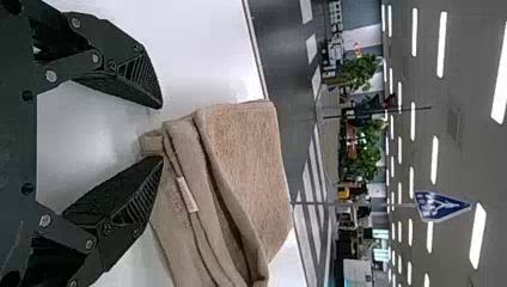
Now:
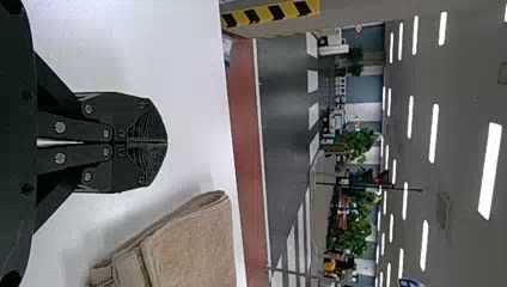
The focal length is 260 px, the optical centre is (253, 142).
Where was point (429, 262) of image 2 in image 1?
[440, 174]
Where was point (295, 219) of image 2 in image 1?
[308, 155]
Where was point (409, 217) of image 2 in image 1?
[418, 136]
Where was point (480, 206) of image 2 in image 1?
[493, 111]
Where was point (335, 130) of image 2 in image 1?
[335, 62]
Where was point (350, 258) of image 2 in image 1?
[363, 184]
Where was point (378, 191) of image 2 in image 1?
[384, 118]
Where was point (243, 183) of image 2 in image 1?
hidden
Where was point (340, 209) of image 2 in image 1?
[348, 141]
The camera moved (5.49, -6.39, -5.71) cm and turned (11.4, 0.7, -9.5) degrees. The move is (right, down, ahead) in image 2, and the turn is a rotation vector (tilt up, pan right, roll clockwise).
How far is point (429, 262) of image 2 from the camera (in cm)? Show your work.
In image 1: (440, 174)
Lens distortion: small
With the camera's turn undone = (440, 174) rotated by (-11.4, -0.7, 9.5) degrees = (433, 260)
Parallax in x = 433 - 429 = 4 px, too small to triangulate
Estimated depth ~ 548.1 cm
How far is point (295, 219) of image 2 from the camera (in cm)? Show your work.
In image 1: (308, 155)
Lens distortion: small
With the camera's turn undone = (308, 155) rotated by (-11.4, -0.7, 9.5) degrees = (299, 217)
Parallax in x = 299 - 295 = 4 px, too small to triangulate
Estimated depth ~ 508.4 cm
